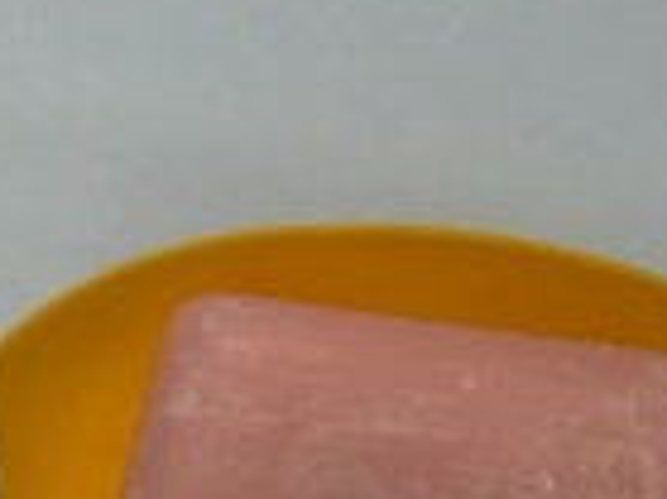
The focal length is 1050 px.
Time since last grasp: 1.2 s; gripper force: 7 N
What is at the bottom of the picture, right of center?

It is a smooth pink block with rounded corners, possibly a bar of soap.

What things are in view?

A pink block, a yellow-orange dish and a plain grey surface.

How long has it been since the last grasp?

It has been 1.2 s since the last grasp.

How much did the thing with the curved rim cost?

I can't tell its price from the photo.

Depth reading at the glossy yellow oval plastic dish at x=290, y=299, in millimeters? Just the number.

144

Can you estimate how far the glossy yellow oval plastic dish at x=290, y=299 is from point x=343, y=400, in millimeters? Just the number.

18

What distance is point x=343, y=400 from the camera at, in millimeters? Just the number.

134

